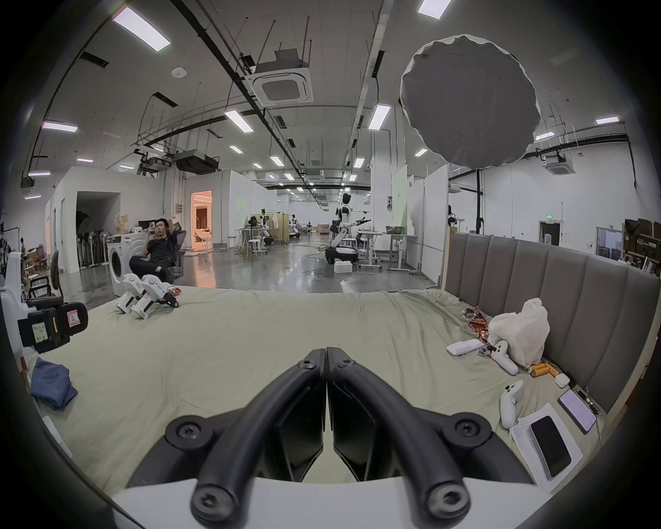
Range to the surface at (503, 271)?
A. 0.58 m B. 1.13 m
A
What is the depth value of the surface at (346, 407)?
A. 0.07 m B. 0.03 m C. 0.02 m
A
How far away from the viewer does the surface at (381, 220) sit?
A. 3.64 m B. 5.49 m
B
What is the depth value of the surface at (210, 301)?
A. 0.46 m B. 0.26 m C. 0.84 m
C
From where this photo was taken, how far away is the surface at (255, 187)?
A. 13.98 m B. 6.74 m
B
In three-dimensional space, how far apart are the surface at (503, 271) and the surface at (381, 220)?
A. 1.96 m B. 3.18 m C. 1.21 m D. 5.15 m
D
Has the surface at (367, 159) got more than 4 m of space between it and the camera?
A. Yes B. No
A
